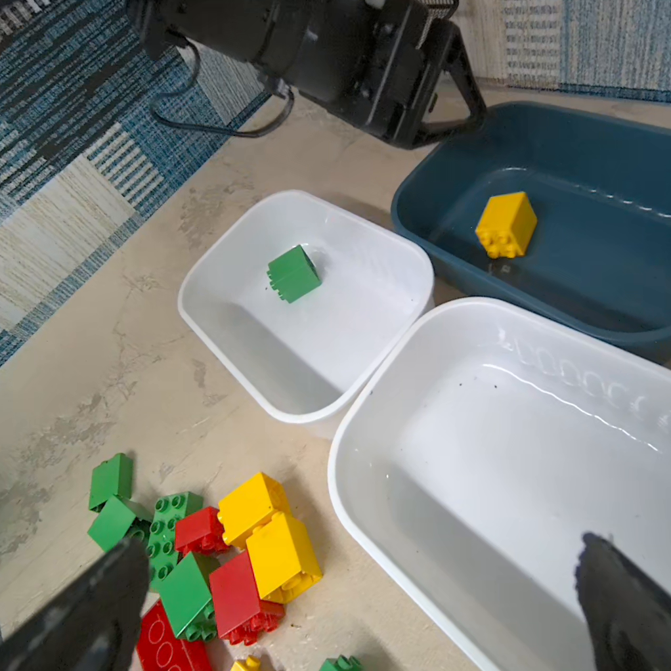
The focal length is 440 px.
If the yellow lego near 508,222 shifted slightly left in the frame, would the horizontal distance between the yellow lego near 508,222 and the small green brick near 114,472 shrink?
Yes
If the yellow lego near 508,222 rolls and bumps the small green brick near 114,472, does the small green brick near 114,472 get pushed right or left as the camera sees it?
Left
